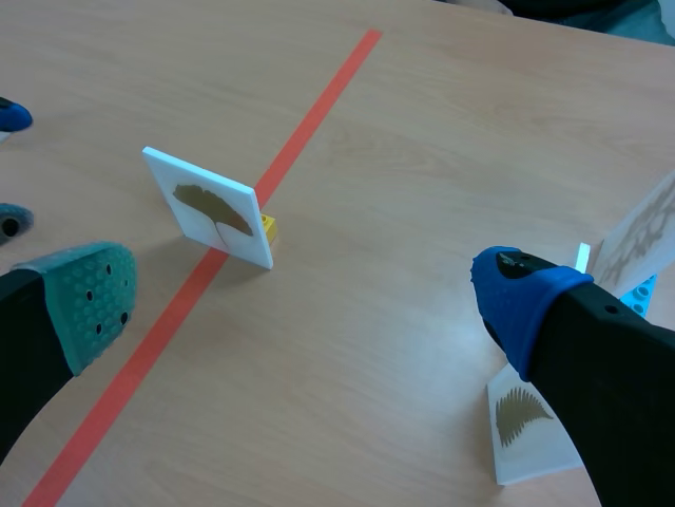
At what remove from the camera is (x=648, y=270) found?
23.4 centimetres

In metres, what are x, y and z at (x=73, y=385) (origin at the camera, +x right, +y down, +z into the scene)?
(-0.206, 0.101, 0.309)

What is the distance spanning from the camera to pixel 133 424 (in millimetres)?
295

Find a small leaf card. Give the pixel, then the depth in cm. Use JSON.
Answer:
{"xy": [521, 428], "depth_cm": 23.3}

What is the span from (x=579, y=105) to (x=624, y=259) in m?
0.244

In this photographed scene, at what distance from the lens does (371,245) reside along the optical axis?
0.365 meters

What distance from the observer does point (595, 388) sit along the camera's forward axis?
74mm

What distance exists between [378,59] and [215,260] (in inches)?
12.32

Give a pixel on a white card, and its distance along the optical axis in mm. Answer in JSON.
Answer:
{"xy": [211, 211], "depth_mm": 317}

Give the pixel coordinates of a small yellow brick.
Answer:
(268,224)

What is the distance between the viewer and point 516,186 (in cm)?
39.2

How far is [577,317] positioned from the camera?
0.258ft

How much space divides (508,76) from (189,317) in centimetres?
42.8

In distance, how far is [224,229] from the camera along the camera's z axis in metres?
0.333

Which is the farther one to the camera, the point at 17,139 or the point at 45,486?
the point at 17,139

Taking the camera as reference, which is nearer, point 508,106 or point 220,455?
point 220,455

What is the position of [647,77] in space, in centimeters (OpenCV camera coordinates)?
(34.3, -19.7, 46.1)

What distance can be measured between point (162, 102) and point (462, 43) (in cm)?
36.6

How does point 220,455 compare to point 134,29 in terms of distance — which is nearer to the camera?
point 220,455

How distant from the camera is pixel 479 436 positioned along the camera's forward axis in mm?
285
